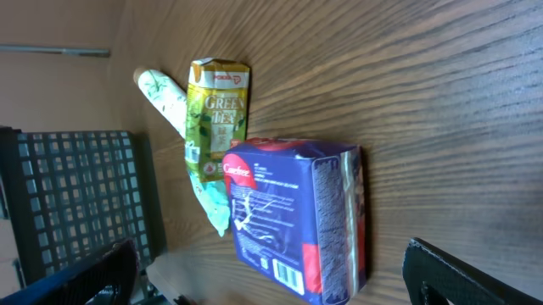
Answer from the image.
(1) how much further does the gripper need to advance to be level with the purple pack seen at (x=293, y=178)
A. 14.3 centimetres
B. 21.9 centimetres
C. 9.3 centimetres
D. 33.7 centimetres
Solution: C.
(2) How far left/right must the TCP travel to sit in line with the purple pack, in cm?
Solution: right: 1.6 centimetres
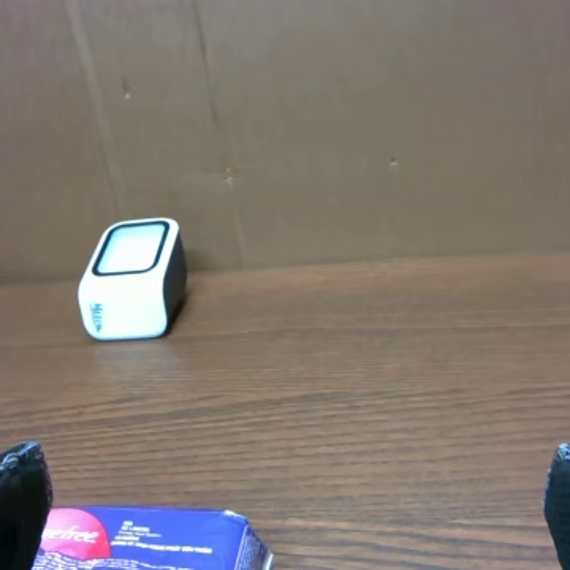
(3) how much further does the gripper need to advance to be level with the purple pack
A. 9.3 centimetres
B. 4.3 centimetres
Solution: A.
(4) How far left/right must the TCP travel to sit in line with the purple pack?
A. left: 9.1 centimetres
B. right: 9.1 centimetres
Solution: A.
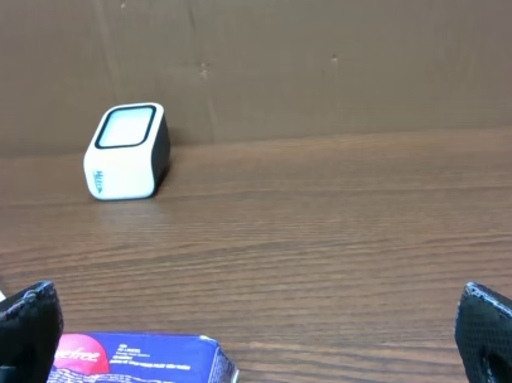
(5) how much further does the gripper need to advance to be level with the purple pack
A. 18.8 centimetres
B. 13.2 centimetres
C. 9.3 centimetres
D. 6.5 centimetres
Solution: C.
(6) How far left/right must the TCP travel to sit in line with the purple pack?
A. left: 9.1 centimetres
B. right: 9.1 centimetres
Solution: A.
